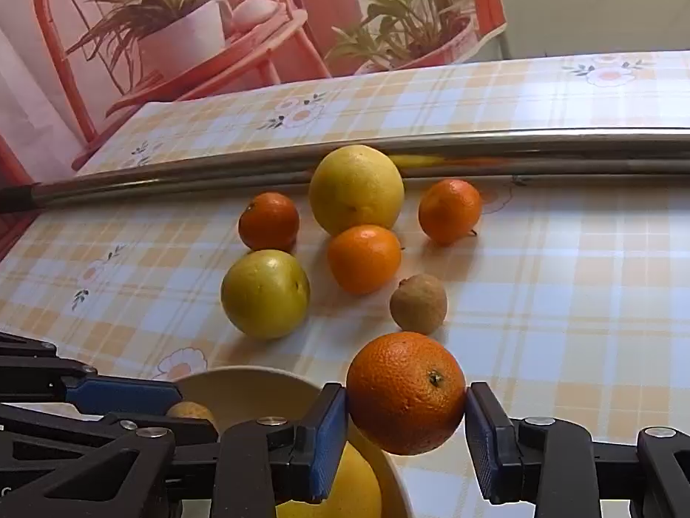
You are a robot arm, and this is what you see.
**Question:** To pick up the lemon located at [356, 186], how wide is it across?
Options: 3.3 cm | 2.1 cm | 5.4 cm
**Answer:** 5.4 cm

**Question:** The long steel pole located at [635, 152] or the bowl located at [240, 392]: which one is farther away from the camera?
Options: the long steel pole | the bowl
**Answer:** the long steel pole

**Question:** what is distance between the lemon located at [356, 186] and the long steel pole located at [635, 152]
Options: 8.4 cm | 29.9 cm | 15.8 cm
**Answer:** 15.8 cm

